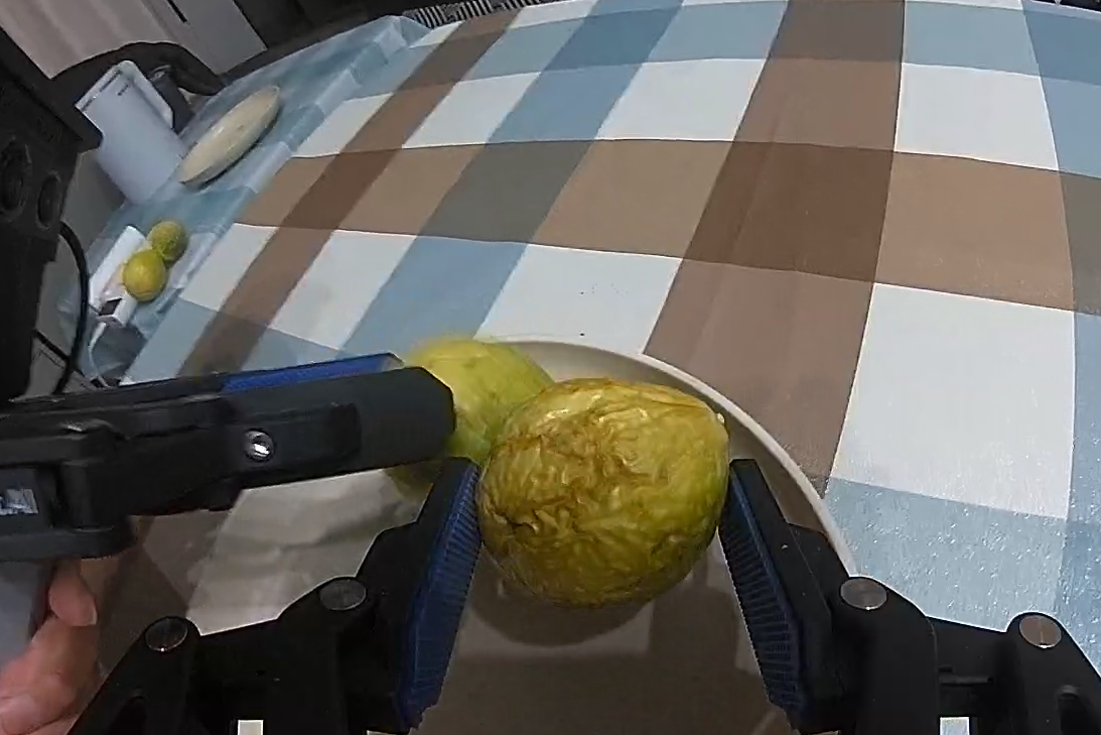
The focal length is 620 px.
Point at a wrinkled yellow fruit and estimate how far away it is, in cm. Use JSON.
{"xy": [600, 494], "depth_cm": 10.4}
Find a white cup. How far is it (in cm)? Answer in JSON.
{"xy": [134, 131], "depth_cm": 77.7}
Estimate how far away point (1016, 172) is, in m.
0.180
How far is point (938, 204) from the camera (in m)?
0.185
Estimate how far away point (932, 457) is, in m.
0.141
